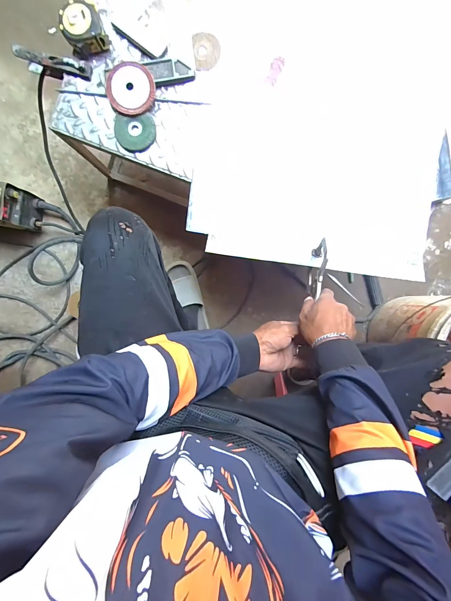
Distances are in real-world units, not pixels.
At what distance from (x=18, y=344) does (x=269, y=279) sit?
825mm

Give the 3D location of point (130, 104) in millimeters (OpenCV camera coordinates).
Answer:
(-191, -396, 585)

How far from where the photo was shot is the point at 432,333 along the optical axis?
0.590 m

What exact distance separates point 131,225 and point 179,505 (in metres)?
0.350

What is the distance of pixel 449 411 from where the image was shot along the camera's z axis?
1.165ft

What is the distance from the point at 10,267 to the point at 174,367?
84.4 cm

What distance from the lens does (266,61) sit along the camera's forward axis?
23.13 inches

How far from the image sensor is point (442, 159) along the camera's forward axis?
33.63 inches

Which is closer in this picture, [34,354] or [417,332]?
[417,332]

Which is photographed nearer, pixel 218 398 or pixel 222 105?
pixel 218 398

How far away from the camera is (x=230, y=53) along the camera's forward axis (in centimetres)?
58.7

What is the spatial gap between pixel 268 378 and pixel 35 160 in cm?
99.3

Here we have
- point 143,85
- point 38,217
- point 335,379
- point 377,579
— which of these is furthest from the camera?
point 38,217

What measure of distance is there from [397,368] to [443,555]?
19.9 cm

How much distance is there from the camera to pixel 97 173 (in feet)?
2.976

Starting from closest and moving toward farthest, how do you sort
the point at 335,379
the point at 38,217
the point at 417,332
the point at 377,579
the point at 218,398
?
the point at 377,579 → the point at 335,379 → the point at 218,398 → the point at 417,332 → the point at 38,217

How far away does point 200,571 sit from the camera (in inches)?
7.29

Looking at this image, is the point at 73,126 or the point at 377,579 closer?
the point at 377,579

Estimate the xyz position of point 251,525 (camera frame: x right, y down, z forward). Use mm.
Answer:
(24, 204, 262)

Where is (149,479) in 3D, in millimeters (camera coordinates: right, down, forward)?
(-62, 145, 235)

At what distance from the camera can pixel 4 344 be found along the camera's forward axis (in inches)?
36.33

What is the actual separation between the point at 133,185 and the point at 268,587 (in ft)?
3.034

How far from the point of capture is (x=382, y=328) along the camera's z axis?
81.9 cm
